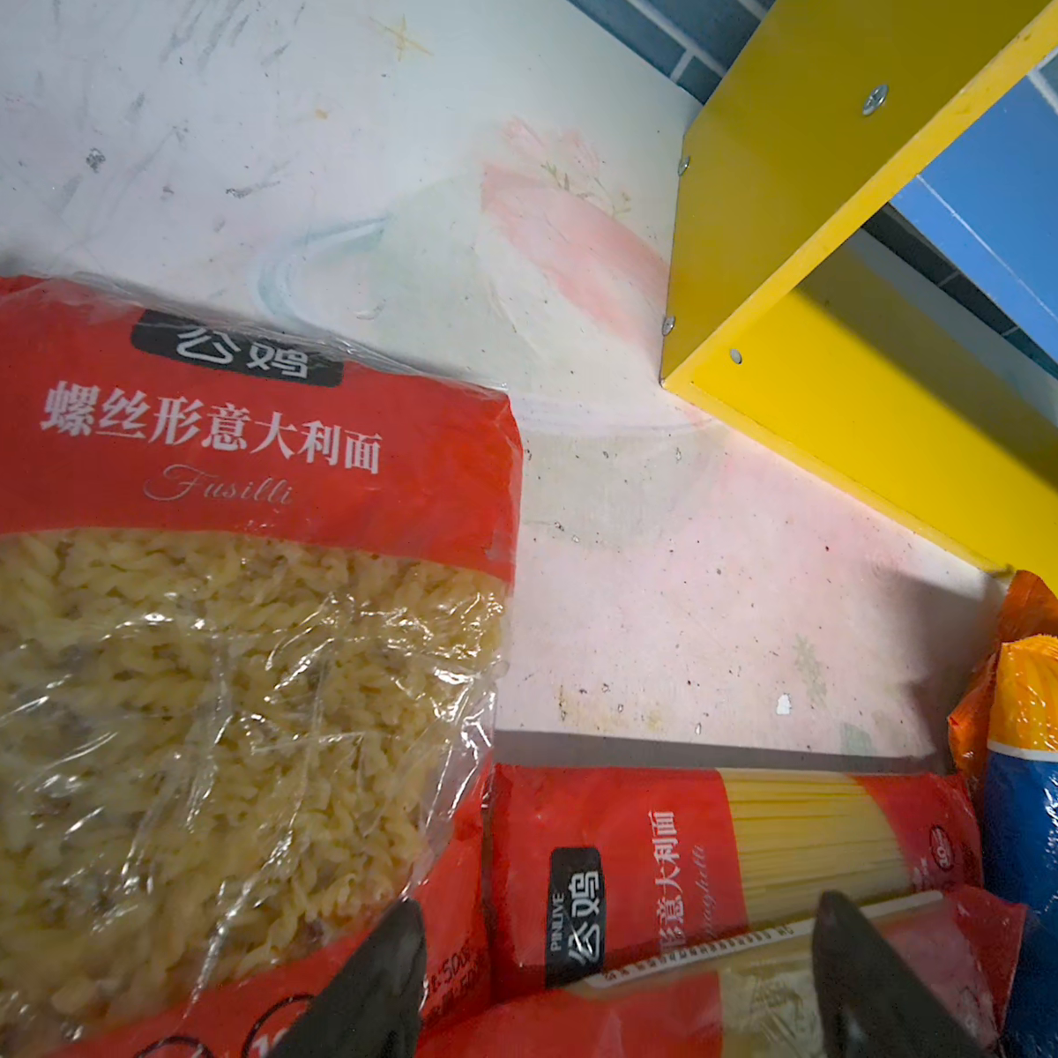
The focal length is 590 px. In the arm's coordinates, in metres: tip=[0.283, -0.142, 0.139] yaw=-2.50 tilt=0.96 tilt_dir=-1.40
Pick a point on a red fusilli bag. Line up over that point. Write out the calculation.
Red fusilli bag: pixel (158, 548)
Where the gripper would land: (432, 876)
Offset right in the image: about -0.075 m
Offset up in the image: about 0.071 m
Image right, in the arm's axes = (cos(yaw), sin(yaw)) = (cos(-2.50), sin(-2.50)) = (-0.801, -0.598)
Image up, in the arm's axes = (-sin(yaw), cos(yaw)) = (0.598, -0.801)
Move = offset right * image right + offset up * image up = -0.075 * (-0.801, -0.598) + 0.071 * (0.598, -0.801) = (0.103, -0.012) m
Goal = tip + move = (0.283, -0.142) + (0.103, -0.012) = (0.386, -0.154) m
Length of the move = sqrt(0.103^2 + (-0.012)^2) = 0.104 m
Lined up before moving (within 0.02 m)? 0.104 >= 0.02, so no
